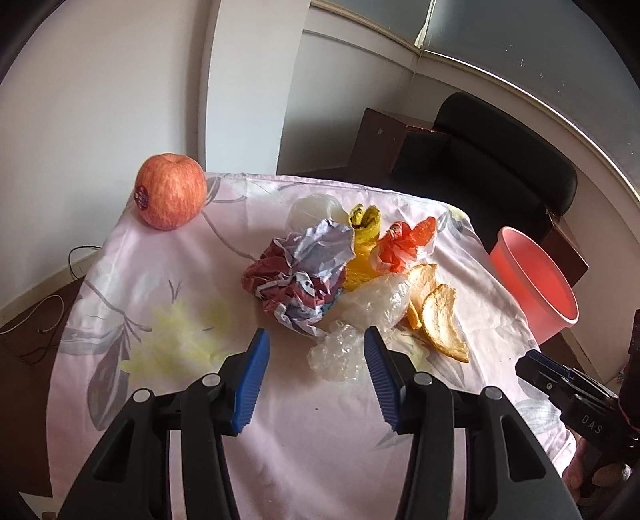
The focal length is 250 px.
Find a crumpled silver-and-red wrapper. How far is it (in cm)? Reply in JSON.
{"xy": [304, 272], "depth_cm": 16.5}
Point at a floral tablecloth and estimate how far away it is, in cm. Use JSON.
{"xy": [168, 320], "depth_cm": 16.3}
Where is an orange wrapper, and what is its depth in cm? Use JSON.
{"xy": [404, 244], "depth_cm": 19.6}
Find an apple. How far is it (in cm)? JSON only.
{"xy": [171, 191], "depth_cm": 19.2}
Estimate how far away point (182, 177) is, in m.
0.199
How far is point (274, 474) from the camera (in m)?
0.109
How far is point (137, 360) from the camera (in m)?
0.135
